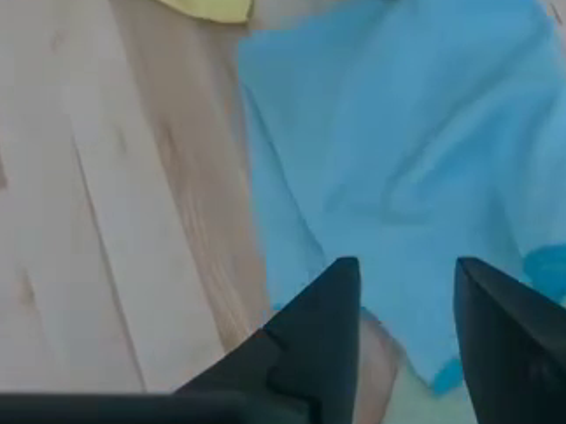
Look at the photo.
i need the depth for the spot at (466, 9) The camera is 306 millimetres from the spot at (466, 9).
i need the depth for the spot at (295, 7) The camera is 358 millimetres from the spot at (295, 7).
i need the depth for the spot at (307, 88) The camera is 334 millimetres from the spot at (307, 88).
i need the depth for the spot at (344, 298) The camera is 87 millimetres from the spot at (344, 298).
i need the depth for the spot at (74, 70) The camera is 366 millimetres from the spot at (74, 70).
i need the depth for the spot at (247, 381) The camera is 63 millimetres from the spot at (247, 381).
